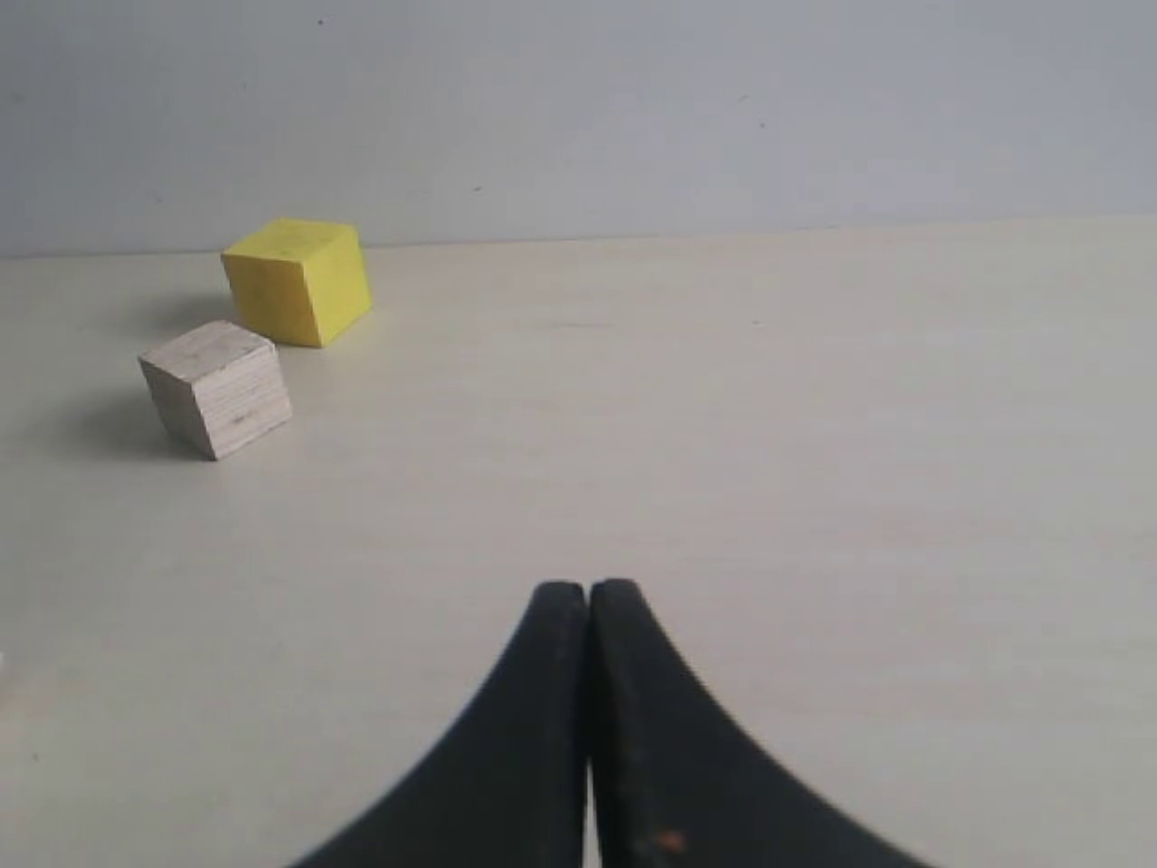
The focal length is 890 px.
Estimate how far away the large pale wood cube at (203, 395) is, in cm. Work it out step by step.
Real span ≈ 6.9 cm
Edge pixels: (161, 415), (277, 360)
Apparent span = √((277 - 161)² + (415 - 360)²) = 128 px
Depth = focal length × real span / apparent span = 890 × 6.9 / 128 = 48.0 cm
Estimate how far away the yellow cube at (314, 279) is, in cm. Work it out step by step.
Real span ≈ 8.3 cm
Edge pixels: (234, 297), (364, 268)
Apparent span = √((364 - 234)² + (297 - 268)²) = 133 px
Depth = focal length × real span / apparent span = 890 × 8.3 / 133 = 55.5 cm
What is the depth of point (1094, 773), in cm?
29.5
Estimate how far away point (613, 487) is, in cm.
43.3
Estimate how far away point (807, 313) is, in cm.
56.8
